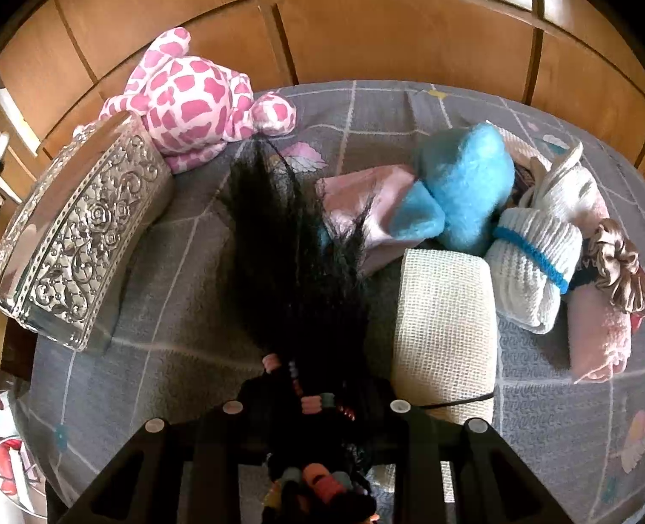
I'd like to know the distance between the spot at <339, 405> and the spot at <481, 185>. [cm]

around 11.1 centimeters

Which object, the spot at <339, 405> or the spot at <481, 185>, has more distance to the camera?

the spot at <481, 185>

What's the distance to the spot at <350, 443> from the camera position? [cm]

around 6.9 centimeters

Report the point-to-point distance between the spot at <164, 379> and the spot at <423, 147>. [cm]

around 19.7 centimeters

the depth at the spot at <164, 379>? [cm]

around 12.0 centimeters

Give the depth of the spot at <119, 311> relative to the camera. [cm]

around 15.1 centimeters

